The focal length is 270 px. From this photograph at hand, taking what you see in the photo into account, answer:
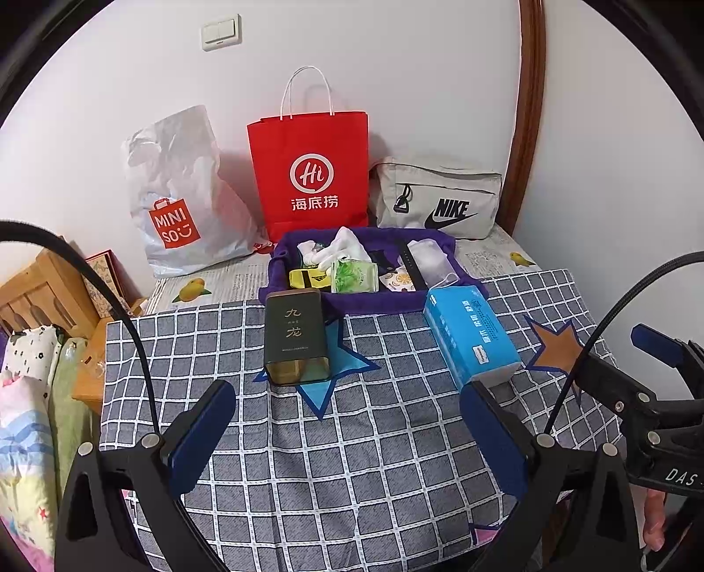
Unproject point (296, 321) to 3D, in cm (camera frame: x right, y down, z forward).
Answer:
(-6.5, 2.0, 34.2)

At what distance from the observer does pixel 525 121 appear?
0.517 metres

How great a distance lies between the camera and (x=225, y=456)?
0.267 meters

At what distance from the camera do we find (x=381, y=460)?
0.274 m

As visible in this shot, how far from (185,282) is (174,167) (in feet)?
0.796

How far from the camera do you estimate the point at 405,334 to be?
1.337 feet

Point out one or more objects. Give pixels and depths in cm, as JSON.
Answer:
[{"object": "yellow packet", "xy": [308, 278], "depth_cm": 45.7}, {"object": "Miniso plastic bag", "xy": [176, 198], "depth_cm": 37.4}, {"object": "red paper bag", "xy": [310, 172], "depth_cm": 47.9}, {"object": "dark green tea tin", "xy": [296, 337], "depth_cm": 32.7}, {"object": "blue tissue pack", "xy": [471, 335], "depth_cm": 33.0}, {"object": "lemon-print sachet", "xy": [398, 282], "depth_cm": 47.0}]

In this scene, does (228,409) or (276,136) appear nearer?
(228,409)

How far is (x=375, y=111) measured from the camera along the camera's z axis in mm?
523

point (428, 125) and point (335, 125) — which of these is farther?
point (428, 125)

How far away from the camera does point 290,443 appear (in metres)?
0.288

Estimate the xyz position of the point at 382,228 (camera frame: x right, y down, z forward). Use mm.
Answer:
(76, -166, 560)

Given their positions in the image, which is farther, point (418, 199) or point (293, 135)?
point (418, 199)

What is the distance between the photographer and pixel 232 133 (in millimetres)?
494

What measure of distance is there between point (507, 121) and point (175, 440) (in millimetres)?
926

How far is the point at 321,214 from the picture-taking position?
548mm

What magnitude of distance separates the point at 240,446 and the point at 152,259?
438 millimetres

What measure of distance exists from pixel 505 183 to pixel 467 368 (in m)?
0.717
